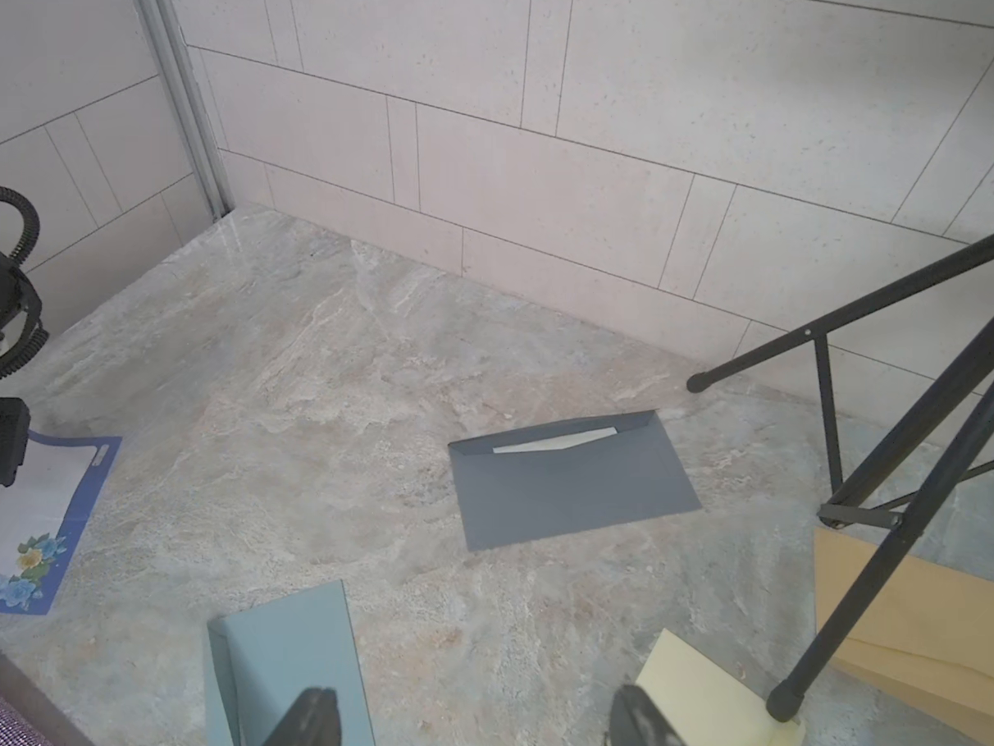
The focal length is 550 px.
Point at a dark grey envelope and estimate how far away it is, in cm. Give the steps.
Position in the image: (616, 479)
Opposite edges: (457, 496), (677, 456)
Size in the image = √((677 - 457)² + (496 - 456)²) = 224 px
Actual size ≈ 22.1 cm
Distance from the camera = focal length · actual size / size in the image = 550 · 22.1 / 224 = 54.3 cm
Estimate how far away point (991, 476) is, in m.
0.532
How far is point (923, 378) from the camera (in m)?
0.526
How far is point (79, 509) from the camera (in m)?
0.501
